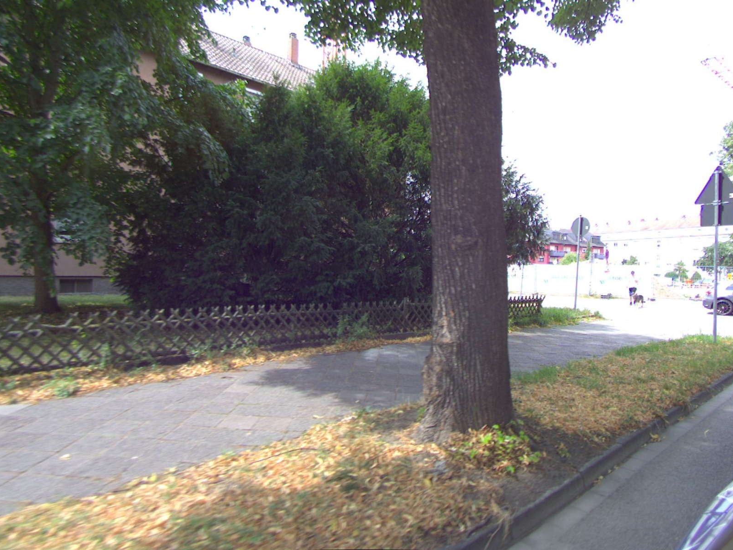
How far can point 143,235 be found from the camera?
10836 mm

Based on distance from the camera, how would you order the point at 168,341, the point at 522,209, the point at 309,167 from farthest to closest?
1. the point at 522,209
2. the point at 309,167
3. the point at 168,341

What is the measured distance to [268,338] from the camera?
6554 mm

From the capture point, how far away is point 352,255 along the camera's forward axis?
378 inches

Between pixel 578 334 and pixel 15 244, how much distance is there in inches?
404

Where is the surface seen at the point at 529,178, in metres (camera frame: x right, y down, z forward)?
(3.96, -2.27, 11.03)

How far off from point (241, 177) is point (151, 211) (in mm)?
1736

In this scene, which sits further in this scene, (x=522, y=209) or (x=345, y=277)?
(x=522, y=209)

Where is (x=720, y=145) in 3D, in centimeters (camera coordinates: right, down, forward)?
(2473, -867, 3167)

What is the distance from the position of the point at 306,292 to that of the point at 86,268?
36.4 feet

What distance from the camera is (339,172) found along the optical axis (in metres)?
9.59

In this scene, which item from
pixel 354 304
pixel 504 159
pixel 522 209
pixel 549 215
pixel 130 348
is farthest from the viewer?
pixel 549 215

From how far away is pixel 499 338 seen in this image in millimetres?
8817

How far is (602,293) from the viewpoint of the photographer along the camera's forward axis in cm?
2806

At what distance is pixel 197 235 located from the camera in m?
9.61

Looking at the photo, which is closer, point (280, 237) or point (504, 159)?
point (504, 159)

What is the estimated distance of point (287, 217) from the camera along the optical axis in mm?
8550

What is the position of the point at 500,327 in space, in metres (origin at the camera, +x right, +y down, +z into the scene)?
(2.91, 1.10, 9.91)

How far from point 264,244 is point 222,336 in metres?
2.84

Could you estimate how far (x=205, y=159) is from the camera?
934 cm

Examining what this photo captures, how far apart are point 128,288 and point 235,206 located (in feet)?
11.3

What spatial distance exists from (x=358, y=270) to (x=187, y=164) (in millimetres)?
3710

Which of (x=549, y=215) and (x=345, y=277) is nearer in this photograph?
(x=345, y=277)
